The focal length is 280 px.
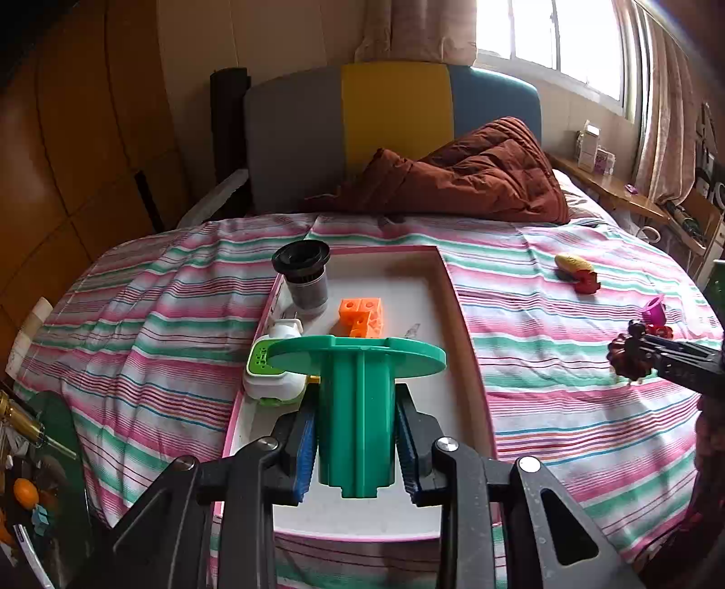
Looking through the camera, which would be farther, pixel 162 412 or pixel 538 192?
pixel 538 192

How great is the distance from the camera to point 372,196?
1.371ft

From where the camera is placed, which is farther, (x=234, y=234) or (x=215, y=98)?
(x=215, y=98)

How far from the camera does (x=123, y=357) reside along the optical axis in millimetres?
283

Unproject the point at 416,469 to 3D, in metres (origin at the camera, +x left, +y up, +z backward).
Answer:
(-0.016, -0.042, -0.067)

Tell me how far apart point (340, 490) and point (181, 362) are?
225 mm

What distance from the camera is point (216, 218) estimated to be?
0.78m

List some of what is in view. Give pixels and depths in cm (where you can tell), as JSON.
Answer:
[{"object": "green flanged spool", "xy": [356, 407], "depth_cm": 8.8}, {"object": "blown-out window", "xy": [548, 41]}]

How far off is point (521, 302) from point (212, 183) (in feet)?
4.84

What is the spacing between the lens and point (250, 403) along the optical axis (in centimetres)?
21.5

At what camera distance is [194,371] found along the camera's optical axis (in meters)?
0.26

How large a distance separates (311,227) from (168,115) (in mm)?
1299

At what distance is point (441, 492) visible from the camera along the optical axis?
2.41 inches

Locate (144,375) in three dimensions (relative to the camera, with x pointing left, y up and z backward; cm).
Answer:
(25.3, -7.0, -25.8)

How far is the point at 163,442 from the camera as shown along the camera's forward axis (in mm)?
201

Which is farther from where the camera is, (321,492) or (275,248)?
(275,248)

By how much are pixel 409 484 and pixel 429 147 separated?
995 mm

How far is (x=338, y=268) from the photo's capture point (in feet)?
1.11
